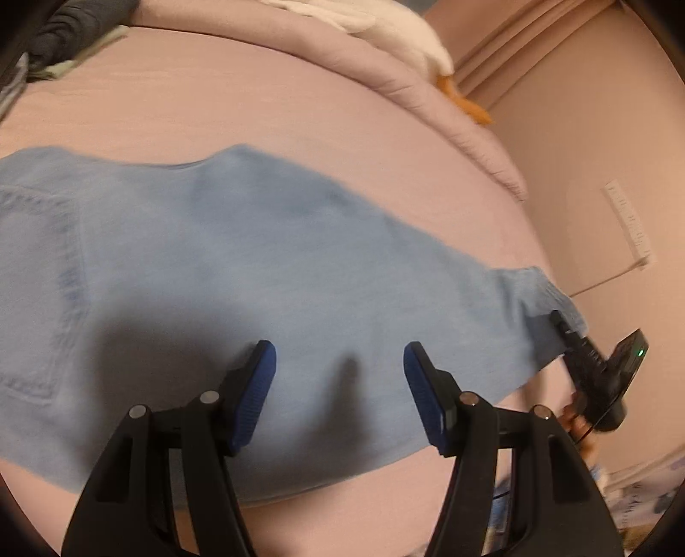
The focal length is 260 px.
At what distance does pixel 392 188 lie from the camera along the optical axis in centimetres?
26.8

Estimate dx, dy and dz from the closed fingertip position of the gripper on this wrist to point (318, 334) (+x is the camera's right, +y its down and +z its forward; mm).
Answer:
(-14, -5, 12)

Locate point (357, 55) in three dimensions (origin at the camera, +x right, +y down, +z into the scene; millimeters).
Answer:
(26, -411, 352)

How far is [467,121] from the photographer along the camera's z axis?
54.3 cm

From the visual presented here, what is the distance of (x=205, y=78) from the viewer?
19.4cm

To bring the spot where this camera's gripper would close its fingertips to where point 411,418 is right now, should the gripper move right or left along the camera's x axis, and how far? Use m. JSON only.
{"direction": "right", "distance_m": 0.044}

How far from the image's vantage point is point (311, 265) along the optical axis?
0.16m

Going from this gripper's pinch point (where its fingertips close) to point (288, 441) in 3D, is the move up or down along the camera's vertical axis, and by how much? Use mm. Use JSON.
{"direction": "down", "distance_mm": 44}

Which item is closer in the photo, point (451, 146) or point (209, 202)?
point (209, 202)

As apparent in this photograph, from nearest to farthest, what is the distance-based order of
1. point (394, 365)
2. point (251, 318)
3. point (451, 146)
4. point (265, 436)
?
point (265, 436), point (251, 318), point (394, 365), point (451, 146)

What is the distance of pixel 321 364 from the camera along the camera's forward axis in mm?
137

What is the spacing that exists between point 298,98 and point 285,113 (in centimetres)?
5.2

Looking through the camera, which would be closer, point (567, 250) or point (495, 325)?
point (495, 325)

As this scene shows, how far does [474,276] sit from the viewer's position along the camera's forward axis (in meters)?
0.25

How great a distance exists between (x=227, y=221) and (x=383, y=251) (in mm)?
114

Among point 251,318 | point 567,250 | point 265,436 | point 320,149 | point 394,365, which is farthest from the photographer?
point 567,250

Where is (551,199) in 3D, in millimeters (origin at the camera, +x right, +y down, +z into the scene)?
(941, -366, 877)

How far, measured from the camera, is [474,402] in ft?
0.23

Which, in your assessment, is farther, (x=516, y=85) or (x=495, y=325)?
(x=516, y=85)

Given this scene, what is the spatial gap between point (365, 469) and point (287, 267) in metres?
0.13

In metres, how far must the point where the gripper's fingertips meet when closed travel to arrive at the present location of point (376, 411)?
0.05

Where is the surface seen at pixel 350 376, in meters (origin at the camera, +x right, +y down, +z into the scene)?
(0.004, 0.054, 0.143)

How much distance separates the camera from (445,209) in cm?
32.0

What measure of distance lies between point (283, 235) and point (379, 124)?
286mm

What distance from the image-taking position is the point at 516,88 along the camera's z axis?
930 mm

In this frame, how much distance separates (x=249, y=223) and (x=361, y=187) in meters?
0.13

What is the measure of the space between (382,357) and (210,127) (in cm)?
22.0
